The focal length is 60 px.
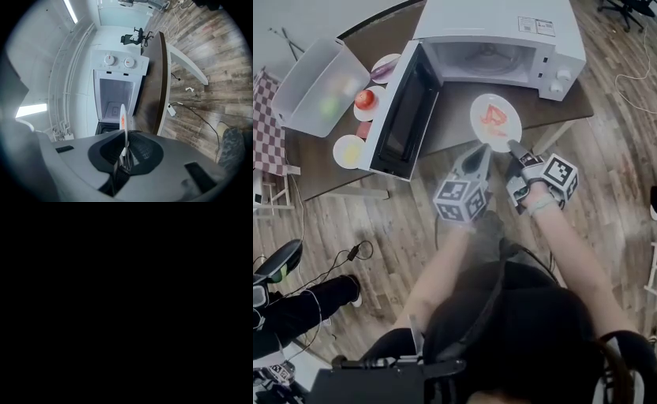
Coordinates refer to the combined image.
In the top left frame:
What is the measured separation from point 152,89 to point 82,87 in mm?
2647

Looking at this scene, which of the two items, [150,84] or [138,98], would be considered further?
[138,98]

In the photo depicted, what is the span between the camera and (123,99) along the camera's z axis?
598 millimetres

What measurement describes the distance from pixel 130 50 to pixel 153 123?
3025 millimetres

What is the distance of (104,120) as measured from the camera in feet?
1.24

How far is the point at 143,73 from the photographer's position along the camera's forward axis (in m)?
0.23

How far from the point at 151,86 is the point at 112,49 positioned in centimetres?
291.6

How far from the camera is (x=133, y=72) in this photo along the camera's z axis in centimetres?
23.1

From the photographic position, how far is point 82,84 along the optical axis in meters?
2.03

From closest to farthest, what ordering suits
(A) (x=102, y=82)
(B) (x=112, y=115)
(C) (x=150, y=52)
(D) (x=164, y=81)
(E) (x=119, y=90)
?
(D) (x=164, y=81)
(C) (x=150, y=52)
(A) (x=102, y=82)
(B) (x=112, y=115)
(E) (x=119, y=90)

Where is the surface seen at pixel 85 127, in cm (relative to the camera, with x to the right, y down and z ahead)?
(-177.0, 116.8, 208.9)

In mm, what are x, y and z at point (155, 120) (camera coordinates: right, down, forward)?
(91, 68, 175)

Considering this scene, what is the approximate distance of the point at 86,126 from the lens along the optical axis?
2.10 metres

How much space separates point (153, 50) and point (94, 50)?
0.24 meters

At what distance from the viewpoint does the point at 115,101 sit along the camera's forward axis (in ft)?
1.96

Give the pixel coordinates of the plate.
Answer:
(123, 116)

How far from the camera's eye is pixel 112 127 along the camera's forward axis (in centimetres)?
35.7
